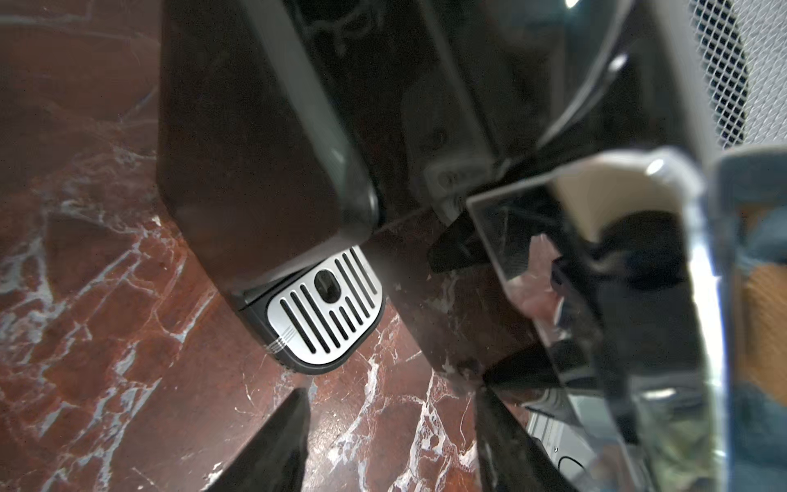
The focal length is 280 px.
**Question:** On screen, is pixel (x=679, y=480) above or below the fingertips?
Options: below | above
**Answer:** below

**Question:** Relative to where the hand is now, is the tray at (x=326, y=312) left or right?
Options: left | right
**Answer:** left

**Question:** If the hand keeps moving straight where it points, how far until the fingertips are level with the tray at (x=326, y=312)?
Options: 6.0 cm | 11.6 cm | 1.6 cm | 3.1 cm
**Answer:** 11.6 cm

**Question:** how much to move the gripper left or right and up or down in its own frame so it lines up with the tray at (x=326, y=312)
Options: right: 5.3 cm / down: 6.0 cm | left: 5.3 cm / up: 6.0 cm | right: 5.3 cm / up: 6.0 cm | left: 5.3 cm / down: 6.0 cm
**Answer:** left: 5.3 cm / down: 6.0 cm

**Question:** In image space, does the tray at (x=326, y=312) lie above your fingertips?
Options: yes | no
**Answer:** yes

